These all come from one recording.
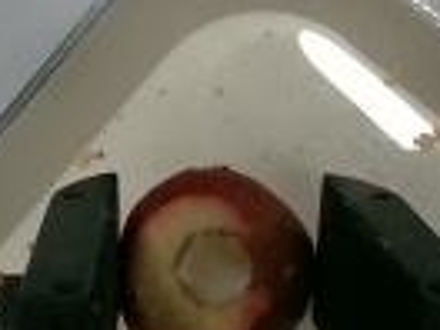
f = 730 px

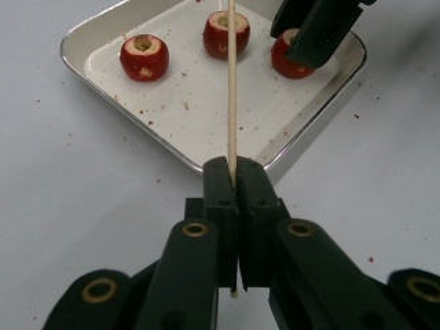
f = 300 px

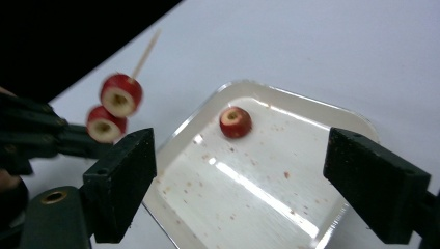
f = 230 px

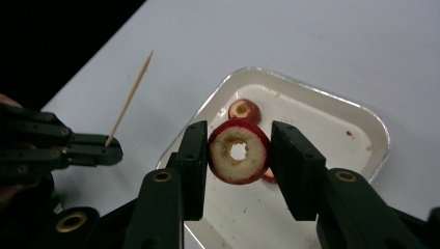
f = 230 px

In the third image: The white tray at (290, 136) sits 19cm from the camera.
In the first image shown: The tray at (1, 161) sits 12cm from the camera.
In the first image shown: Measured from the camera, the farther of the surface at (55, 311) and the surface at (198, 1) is the surface at (198, 1).
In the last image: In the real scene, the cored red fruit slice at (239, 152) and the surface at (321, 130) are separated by 7cm, point to point.
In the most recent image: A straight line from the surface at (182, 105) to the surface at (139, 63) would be 15cm long.
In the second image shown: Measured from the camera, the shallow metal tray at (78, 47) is 18cm away.
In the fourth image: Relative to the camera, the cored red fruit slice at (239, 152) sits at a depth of 20cm.
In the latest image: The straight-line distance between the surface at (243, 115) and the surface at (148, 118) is 14cm.
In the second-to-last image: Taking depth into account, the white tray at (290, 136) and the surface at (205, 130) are 8cm apart.
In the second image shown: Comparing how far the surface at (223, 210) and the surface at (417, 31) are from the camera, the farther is the surface at (417, 31).
